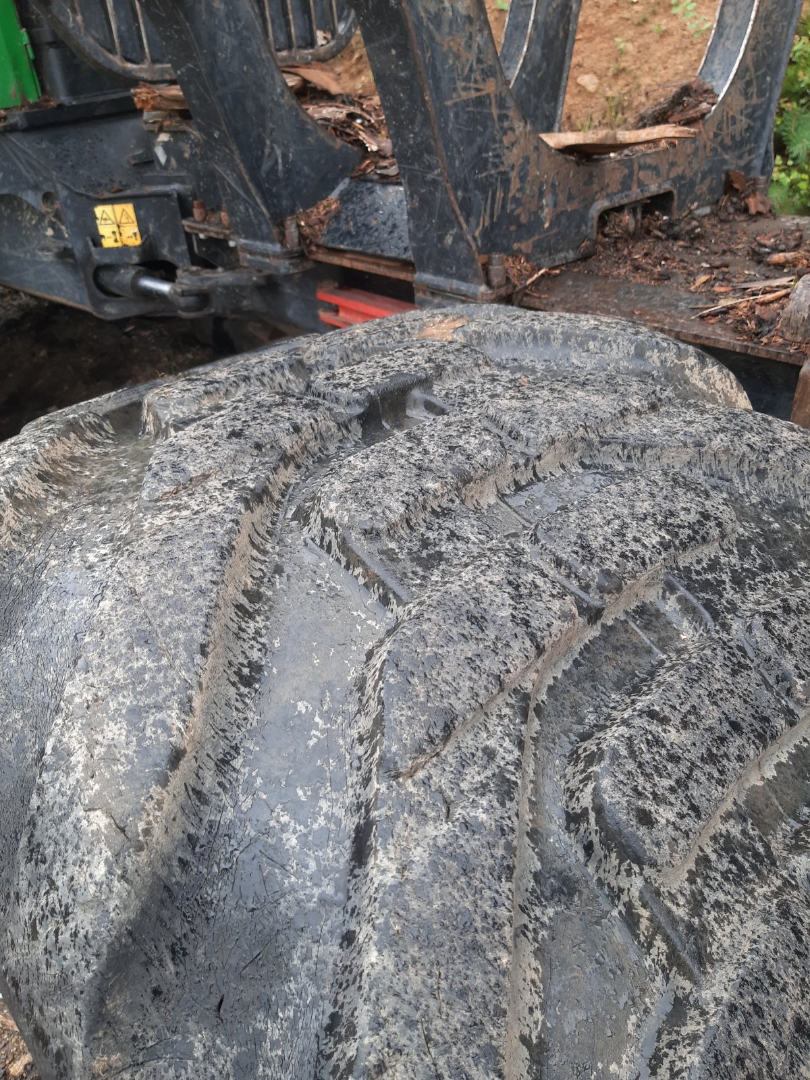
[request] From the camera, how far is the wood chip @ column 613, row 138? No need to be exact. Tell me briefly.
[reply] Depth: 2.3 meters.
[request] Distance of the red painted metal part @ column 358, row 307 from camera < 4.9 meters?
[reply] Yes.
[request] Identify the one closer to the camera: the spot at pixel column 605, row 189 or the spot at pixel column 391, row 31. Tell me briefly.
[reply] The closer one is the spot at pixel column 391, row 31.
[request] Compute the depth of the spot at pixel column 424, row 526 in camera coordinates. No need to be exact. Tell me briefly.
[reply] That's 1.4 meters.
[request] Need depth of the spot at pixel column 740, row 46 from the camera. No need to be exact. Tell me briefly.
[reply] It's roughly 2.6 meters from the lens.
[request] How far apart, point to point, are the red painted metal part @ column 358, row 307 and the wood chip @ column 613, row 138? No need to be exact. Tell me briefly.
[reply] The distance is about 0.6 meters.
